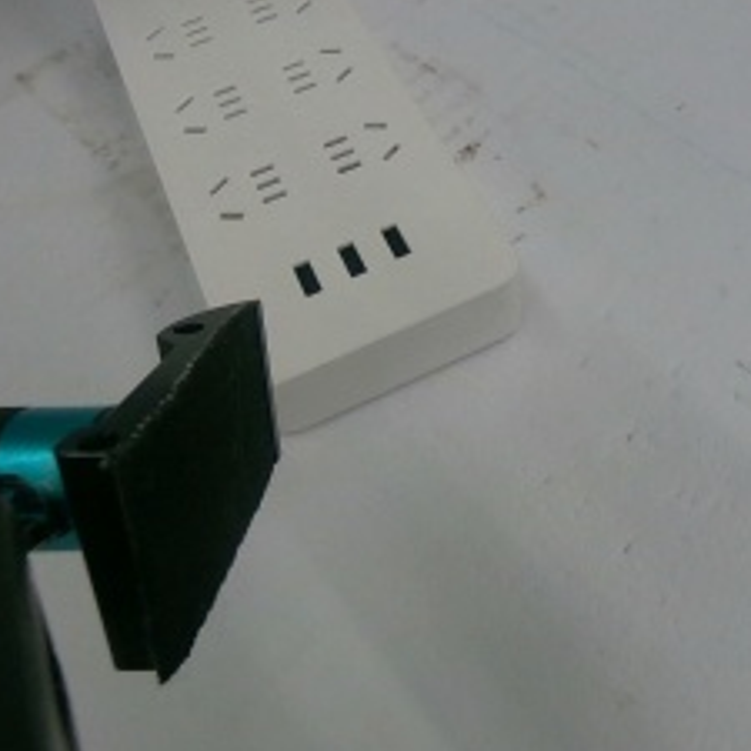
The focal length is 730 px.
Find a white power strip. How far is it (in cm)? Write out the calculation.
Pixel: (335, 225)
Edges: (176, 216), (416, 107)
Size in the image = sqrt((416 - 176)^2 + (216 - 107)^2) = 264 px
Real size ≈ 8.4 cm
Distance from the camera = focal length * real size / size in the image = 730 * 8.4 / 264 = 23.2 cm
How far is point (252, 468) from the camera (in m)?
0.10
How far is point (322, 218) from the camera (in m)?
0.22
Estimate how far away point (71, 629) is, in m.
0.20
